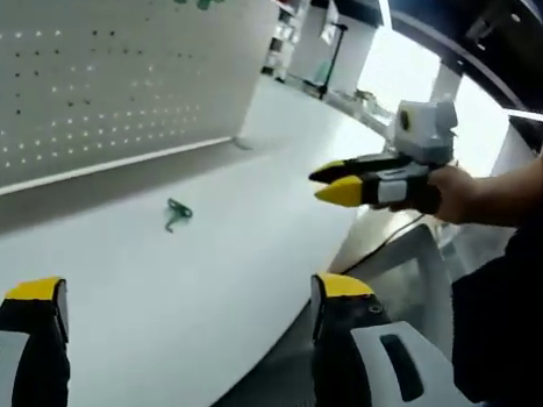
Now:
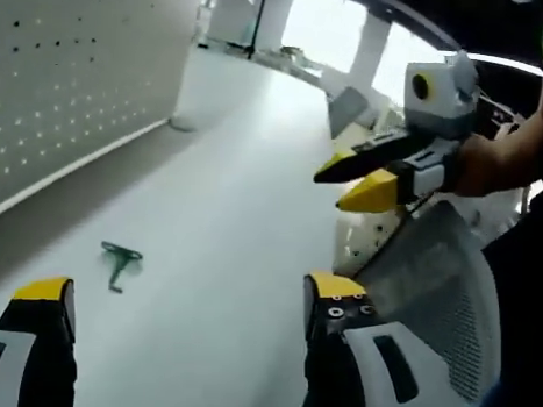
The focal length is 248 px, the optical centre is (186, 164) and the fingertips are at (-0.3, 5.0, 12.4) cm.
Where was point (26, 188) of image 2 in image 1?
[97, 165]
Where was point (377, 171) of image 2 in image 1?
[349, 176]
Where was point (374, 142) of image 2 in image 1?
[361, 159]
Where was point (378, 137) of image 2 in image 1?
[365, 156]
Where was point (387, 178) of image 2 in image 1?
[353, 181]
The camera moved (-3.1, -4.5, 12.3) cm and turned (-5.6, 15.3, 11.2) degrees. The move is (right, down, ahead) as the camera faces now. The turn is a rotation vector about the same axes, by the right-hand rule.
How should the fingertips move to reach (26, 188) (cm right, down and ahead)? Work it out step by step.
Same point in image 1: (97, 165)
Lens distortion: too large to triangulate
Estimated depth ~ 26.0 cm
Right of the camera ~ -19.9 cm
Down from the camera ~ 3.1 cm
From the fingertips = (right, down, depth) - fingertips = (-19.9, 3.1, 26.0) - (-0.3, 5.0, 12.4) = (-19.6, -1.9, 13.6) cm
Between the fingers? no
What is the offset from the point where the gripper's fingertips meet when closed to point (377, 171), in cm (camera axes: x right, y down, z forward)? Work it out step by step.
Same point in image 1: (349, 176)
Lens distortion: too large to triangulate
Estimated depth ~ 14.6 cm
Right of the camera ~ 14.4 cm
Down from the camera ~ 0.6 cm
From the fingertips = (right, down, depth) - fingertips = (14.4, 0.6, 14.6) - (-0.3, 5.0, 12.4) = (14.7, -4.4, 2.2) cm
Between the fingers? no
